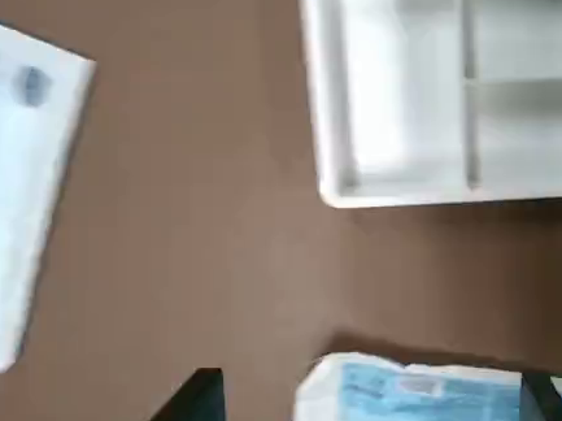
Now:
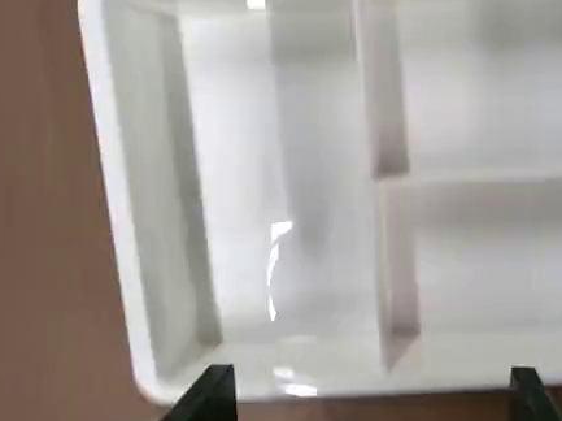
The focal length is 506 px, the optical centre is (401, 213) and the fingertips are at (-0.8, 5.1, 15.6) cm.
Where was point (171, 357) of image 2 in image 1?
[340, 187]
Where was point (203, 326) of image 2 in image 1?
[349, 176]
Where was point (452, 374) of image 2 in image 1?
[507, 191]
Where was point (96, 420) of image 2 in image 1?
[292, 225]
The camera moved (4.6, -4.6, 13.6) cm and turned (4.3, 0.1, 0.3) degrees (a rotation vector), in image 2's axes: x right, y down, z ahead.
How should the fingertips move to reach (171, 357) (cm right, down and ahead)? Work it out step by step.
In image 1: (340, 187)
Lens distortion: small
Corrected for the turn = (340, 187) rotated by (-4.3, -0.1, -0.3) degrees = (339, 225)
Parallax in x = 339 - 171 = 168 px
Pixels from centre = 339 - 401 = -62 px
Depth = (focal length * move right - pixels from centre * move ahead) / parallax = (506 * 4.6 - (-62) * 13.6) / 168 = (2327.6 - (-843.2)) / 168 = 3170.8 / 168 = 18.9 cm
Right of the camera = (x - centre x) * depth / focal length = (171 - 401) * 18.9 / 506 = -8.6 cm
Down from the camera = (y - centre y) * depth / focal length = (357 - 213) * 18.9 / 506 = 5.4 cm
Offset = (right, down, depth) - fingertips = (-8.6, 5.4, 18.9) - (-0.8, 5.1, 15.6) = (-7.8, 0.3, 3.3) cm
Between the fingers? no
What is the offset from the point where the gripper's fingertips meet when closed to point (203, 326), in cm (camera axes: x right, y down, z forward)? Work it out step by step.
In image 1: (349, 176)
Lens distortion: small
Corrected for the turn = (349, 176) rotated by (-4.3, -0.1, -0.3) degrees = (348, 214)
Parallax in x = 348 - 203 = 145 px
Pixels from centre = 348 - 401 = -53 px
Depth = (focal length * move right - pixels from centre * move ahead) / parallax = (506 * 4.6 - (-53) * 13.6) / 145 = (2327.6 - (-720.8)) / 145 = 3048.4 / 145 = 21.0 cm
Right of the camera = (x - centre x) * depth / focal length = (203 - 401) * 21.0 / 506 = -8.2 cm
Down from the camera = (y - centre y) * depth / focal length = (326 - 213) * 21.0 / 506 = 4.7 cm
Offset = (right, down, depth) - fingertips = (-8.2, 4.7, 21.0) - (-0.8, 5.1, 15.6) = (-7.4, -0.4, 5.4) cm
Between the fingers? no
